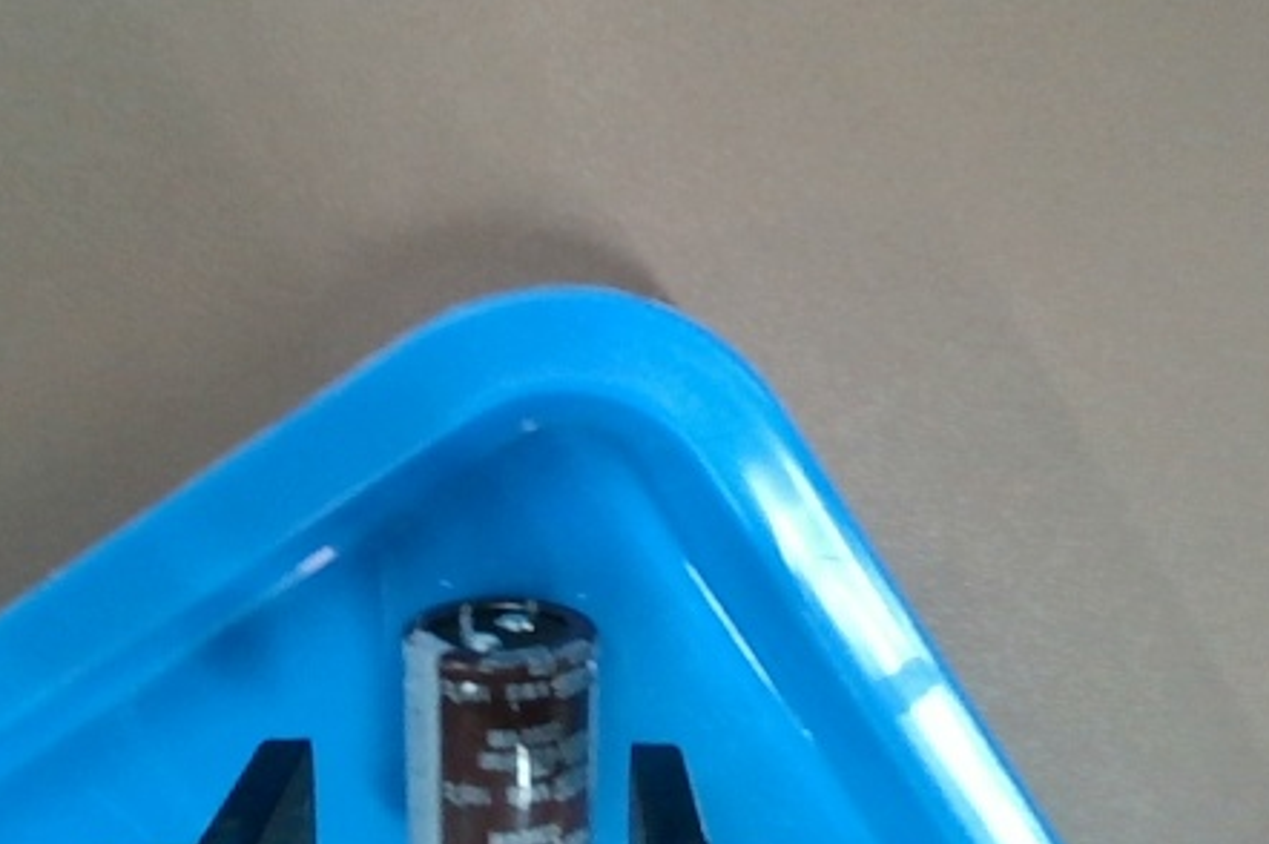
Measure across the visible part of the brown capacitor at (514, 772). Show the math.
Physical span ≈ 2.8 cm
Opposite edges: (406, 772), (592, 772)
Span in the image = 592 − 406 = 186 px
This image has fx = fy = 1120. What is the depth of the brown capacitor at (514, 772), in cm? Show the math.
Depth = focal length × physical span / span in the image = 1120 × 2.8 / 186 = 16.9 cm
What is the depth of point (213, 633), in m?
0.184
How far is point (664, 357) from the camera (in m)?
0.148
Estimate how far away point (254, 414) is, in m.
0.183
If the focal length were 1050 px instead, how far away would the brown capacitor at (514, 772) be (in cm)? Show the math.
Depth = focal length × physical span / span in the image = 1050 × 2.8 / 186 = 15.8 cm
